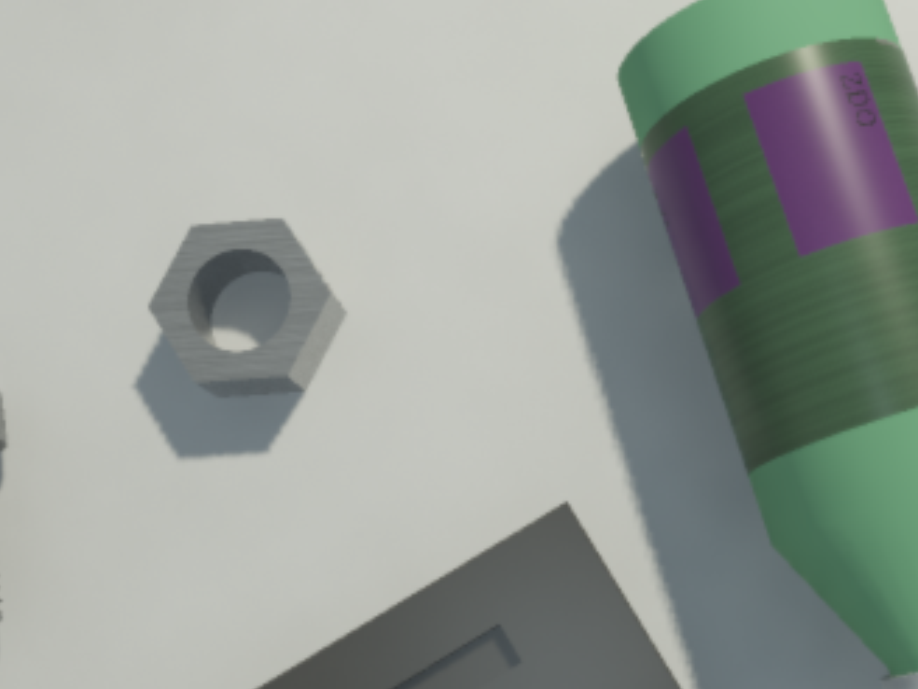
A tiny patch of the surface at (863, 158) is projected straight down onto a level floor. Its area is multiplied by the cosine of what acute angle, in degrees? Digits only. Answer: 15
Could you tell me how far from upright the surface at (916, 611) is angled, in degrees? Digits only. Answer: 52
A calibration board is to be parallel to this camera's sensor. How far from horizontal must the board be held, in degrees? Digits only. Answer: 14
